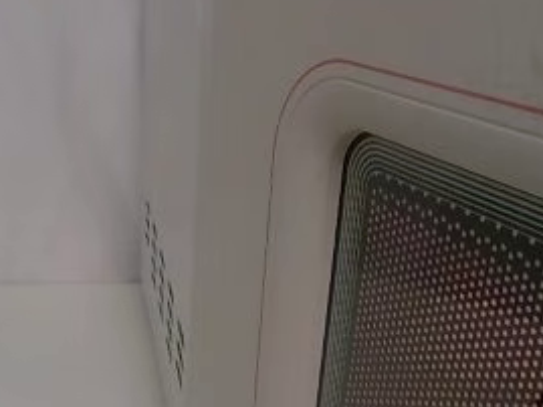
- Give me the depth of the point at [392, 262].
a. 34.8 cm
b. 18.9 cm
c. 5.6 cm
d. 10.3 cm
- b
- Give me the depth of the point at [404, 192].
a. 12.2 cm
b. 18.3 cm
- b
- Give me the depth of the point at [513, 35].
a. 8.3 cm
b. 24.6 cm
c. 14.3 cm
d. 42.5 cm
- c
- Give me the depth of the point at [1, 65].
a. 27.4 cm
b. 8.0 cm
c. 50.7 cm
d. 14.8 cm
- c
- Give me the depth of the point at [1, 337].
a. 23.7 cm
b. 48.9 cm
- b
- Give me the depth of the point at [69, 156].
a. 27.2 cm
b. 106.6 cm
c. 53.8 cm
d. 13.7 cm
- c
